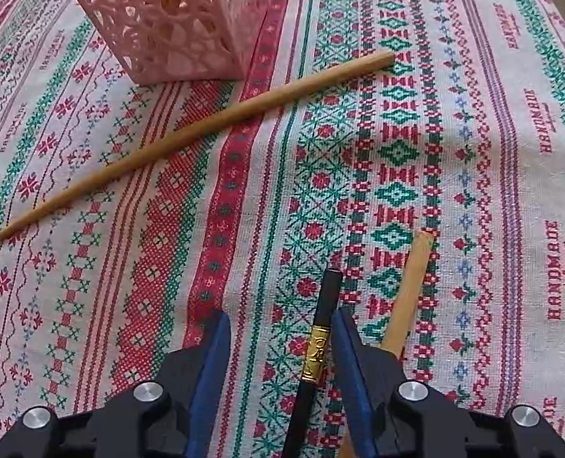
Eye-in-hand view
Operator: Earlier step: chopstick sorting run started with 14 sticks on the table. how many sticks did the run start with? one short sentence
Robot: The run started with 14 sticks.
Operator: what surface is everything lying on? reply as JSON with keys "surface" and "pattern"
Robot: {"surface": "tablecloth", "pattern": "red, green and blue woven-style motifs on white"}
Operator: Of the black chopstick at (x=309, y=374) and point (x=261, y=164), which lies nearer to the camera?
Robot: The black chopstick at (x=309, y=374).
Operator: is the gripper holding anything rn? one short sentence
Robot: No, the gripper isn't holding anything.
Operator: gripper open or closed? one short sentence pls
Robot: The gripper is open, with a clear gap between its fingers.
